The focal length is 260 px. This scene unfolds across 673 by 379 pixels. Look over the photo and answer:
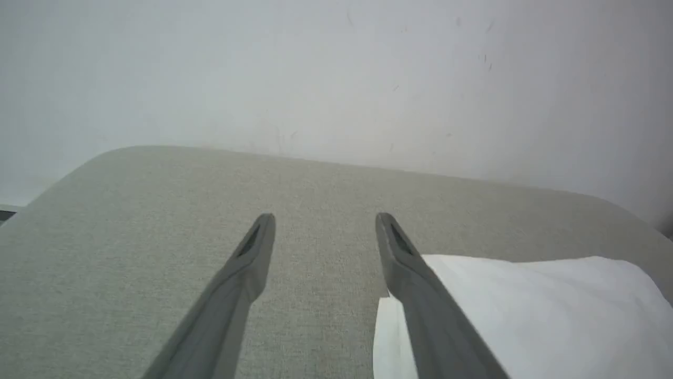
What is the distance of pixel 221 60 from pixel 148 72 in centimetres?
15.0

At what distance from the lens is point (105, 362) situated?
0.576 feet

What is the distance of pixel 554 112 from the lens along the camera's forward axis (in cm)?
56.9

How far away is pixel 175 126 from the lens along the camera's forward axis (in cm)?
56.4

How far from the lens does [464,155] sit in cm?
62.3

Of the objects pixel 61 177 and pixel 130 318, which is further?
pixel 61 177

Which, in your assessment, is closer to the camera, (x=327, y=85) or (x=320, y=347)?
(x=320, y=347)

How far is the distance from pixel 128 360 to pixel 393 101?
0.541 meters

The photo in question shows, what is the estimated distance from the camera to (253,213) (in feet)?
1.031

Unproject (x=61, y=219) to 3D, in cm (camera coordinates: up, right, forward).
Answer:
(-3.9, -30.1, 27.7)

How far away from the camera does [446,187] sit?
0.444m

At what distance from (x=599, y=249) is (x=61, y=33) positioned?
3.140 feet

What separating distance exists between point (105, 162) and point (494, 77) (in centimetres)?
71.0

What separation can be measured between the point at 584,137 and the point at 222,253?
0.815m

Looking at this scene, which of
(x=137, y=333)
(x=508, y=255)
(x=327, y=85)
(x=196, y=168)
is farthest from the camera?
(x=327, y=85)

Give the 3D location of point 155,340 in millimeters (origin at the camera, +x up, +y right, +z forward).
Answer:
(-118, -134, 191)

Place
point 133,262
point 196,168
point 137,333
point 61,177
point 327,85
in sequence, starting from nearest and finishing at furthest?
point 137,333 < point 133,262 < point 196,168 < point 327,85 < point 61,177

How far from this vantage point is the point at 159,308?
209 millimetres

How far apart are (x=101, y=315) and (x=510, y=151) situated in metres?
0.761

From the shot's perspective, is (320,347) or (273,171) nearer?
(320,347)

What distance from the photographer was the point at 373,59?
1.615ft

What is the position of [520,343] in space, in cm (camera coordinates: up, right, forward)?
(-13.5, 15.8, 21.5)

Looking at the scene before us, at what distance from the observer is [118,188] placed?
33.2cm
